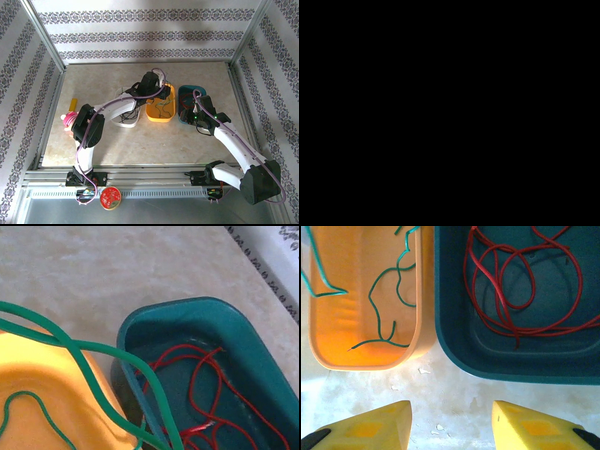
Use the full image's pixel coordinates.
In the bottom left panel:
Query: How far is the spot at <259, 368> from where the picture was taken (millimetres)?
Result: 308 mm
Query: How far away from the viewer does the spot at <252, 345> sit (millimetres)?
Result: 310 mm
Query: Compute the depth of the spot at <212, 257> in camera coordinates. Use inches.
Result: 18.6 in
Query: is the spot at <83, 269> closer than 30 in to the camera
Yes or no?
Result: yes
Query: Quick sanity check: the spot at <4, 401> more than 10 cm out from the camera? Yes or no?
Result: yes
